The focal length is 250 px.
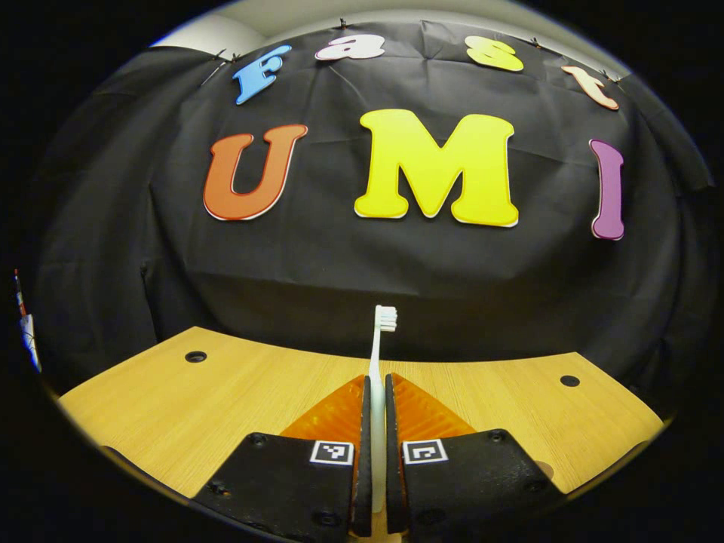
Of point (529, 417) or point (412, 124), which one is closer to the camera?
point (529, 417)

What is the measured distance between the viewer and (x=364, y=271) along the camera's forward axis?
0.466m

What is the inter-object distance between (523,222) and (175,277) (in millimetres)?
908

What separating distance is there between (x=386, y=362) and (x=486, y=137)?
0.592m

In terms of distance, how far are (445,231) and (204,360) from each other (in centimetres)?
57.5

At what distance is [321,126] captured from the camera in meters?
0.462

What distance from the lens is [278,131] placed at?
18.90 inches

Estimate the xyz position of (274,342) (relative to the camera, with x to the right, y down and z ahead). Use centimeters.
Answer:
(-21.2, 18.8, 52.7)

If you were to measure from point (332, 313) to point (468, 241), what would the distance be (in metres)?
0.318

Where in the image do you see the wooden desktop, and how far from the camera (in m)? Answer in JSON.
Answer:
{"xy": [201, 400], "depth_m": 0.274}

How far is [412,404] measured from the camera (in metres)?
0.101

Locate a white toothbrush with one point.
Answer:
(378,427)

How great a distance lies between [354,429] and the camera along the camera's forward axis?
0.267 ft

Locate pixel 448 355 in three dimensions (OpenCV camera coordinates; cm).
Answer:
(18.9, 21.1, 47.9)

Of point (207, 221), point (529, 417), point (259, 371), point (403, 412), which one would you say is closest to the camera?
point (403, 412)

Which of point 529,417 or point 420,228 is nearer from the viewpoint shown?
point 529,417

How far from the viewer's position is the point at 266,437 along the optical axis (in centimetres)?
6.4

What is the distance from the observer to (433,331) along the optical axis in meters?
0.469

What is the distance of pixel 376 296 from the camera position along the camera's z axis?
1.532 feet
